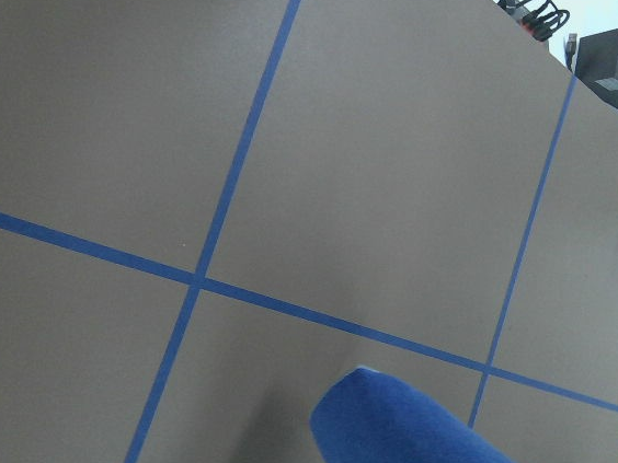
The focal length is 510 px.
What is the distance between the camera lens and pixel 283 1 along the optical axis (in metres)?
0.45

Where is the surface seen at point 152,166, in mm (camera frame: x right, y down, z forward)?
(-122, -51, 397)

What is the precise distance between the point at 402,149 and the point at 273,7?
19.1 centimetres

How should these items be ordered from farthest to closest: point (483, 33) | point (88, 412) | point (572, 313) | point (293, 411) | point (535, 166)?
point (572, 313)
point (535, 166)
point (483, 33)
point (293, 411)
point (88, 412)

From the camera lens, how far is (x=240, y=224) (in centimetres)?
44.1

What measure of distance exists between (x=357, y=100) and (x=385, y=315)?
0.22 m

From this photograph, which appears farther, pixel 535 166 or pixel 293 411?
pixel 535 166

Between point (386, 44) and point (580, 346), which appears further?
point (580, 346)

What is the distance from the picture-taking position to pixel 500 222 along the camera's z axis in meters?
0.62

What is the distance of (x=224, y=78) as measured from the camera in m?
0.42

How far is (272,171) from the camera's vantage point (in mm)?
453

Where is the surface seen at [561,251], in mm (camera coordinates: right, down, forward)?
(341, 27, 693)

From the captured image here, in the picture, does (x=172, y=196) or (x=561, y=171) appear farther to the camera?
(x=561, y=171)

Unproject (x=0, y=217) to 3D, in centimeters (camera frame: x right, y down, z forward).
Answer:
(-21.1, -1.0, 34.5)

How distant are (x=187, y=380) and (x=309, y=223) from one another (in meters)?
0.17

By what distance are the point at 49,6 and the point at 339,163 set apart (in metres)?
0.27

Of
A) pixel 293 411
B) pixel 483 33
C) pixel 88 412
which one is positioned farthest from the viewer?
pixel 483 33

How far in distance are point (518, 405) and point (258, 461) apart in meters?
0.38

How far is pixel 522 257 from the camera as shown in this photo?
0.65 meters

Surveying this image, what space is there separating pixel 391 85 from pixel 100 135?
0.29m

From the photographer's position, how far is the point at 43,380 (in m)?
0.37

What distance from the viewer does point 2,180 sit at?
34.4cm

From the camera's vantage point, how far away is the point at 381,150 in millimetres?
518
